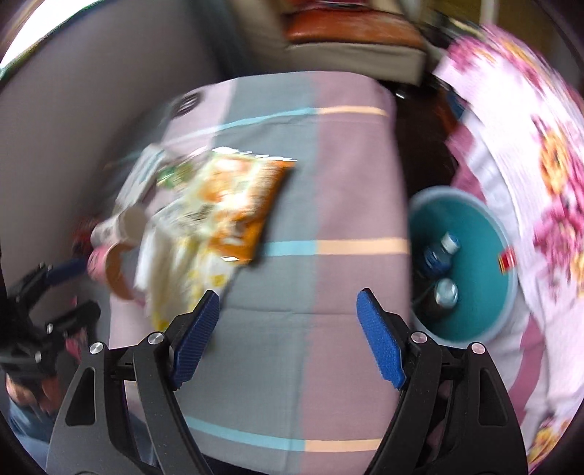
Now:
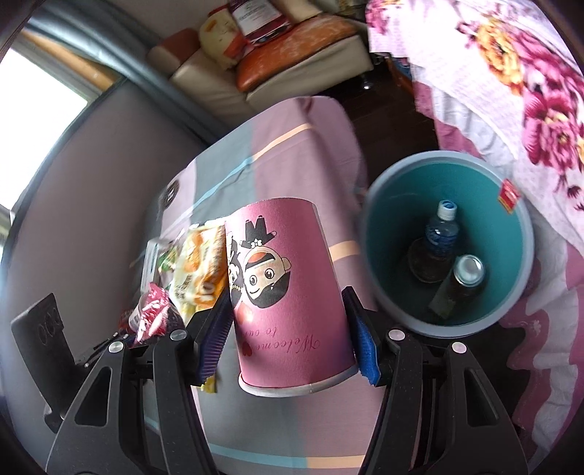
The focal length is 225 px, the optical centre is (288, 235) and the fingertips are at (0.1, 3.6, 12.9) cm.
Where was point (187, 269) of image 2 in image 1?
[205, 196]
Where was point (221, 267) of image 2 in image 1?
[263, 210]
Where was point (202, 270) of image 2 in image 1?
[231, 205]
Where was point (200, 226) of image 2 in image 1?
[234, 153]
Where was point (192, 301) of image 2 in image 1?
[207, 240]
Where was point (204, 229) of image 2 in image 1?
[241, 158]
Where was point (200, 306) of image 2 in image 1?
[217, 250]
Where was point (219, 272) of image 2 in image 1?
[260, 214]
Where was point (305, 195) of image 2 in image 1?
[374, 177]
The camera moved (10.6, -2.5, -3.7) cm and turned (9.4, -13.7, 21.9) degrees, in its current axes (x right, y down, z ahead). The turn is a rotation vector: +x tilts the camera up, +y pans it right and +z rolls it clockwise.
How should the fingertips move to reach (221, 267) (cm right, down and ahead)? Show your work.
In image 1: (263, 210)
Lens distortion: small
Without the rotation = (263, 210) rotated by (-9.4, 13.7, -21.9) degrees = (315, 247)
Parallax in x = 315 - 221 = 94 px
Pixels from centre = 315 - 288 = 27 px
Depth = (focal length × move right - pixels from centre × move ahead) / parallax = (225 × 10.6 - 27 × (-3.7)) / 94 = (2385 - (-99.9)) / 94 = 2484.9 / 94 = 26.4 cm
Right of the camera ≈ -8.2 cm
Down from the camera ≈ 3.9 cm
Offset = (right, down, depth) - fingertips = (-8.2, 3.9, 26.4) - (0.1, 3.6, 12.9) = (-8.3, 0.3, 13.5) cm
Between the fingers? no
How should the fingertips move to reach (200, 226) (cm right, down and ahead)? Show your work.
In image 1: (234, 153)
Lens distortion: small
Without the rotation = (234, 153) rotated by (-9.4, 13.7, -21.9) degrees = (271, 208)
Parallax in x = 271 - 200 = 71 px
Pixels from centre = 271 - 288 = -17 px
Depth = (focal length × move right - pixels from centre × move ahead) / parallax = (225 × 10.6 - (-17) × (-3.7)) / 71 = (2385 - 62.9) / 71 = 2322.1 / 71 = 32.7 cm
Right of the camera ≈ -13.6 cm
Down from the camera ≈ -1.4 cm
Offset = (right, down, depth) - fingertips = (-13.6, -1.4, 32.7) - (0.1, 3.6, 12.9) = (-13.7, -5.0, 19.8) cm
Between the fingers? no
